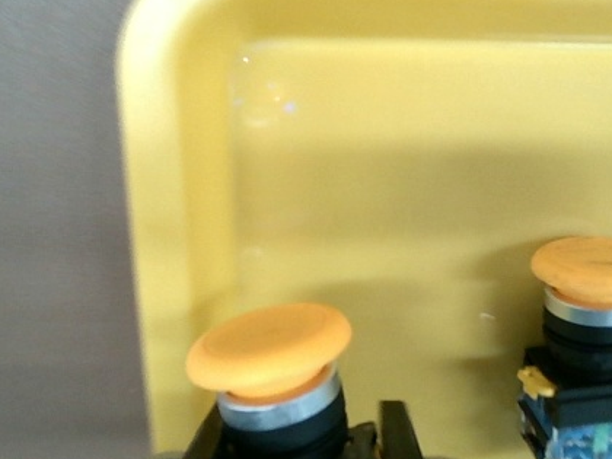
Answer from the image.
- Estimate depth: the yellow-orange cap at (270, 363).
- Roughly 12.8 cm.
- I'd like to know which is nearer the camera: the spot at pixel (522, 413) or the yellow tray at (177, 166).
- The yellow tray at (177, 166), I think.
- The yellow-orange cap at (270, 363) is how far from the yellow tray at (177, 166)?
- Around 6.0 cm, point to point.
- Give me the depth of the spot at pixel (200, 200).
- It's roughly 16.5 cm from the lens.
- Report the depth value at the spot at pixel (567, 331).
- 17.2 cm.
